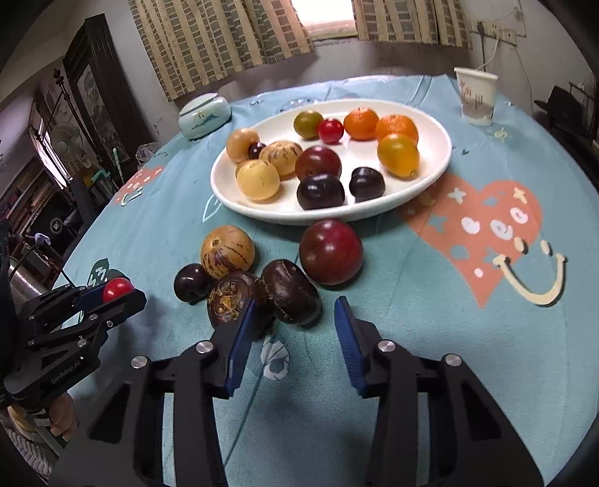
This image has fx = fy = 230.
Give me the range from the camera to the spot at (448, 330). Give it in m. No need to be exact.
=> Roughly 0.10 metres.
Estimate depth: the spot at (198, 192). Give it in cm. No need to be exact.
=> Roughly 28 centimetres.
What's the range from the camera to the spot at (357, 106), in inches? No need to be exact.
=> Roughly 11 inches.
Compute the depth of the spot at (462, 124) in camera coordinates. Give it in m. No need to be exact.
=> Roughly 0.24 metres.
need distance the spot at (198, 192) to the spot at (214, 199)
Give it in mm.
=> Roughly 48 millimetres.
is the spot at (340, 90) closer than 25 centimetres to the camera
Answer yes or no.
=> No.
